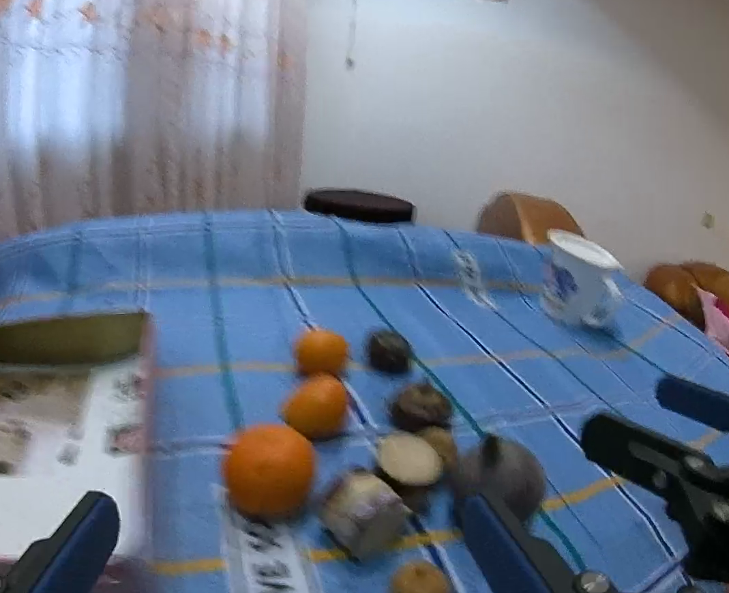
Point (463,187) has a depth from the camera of 100 in.
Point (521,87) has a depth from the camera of 89 in.
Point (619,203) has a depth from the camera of 94 in.
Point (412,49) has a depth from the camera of 90 in.
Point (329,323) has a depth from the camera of 15 in.
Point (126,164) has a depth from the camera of 48 in.
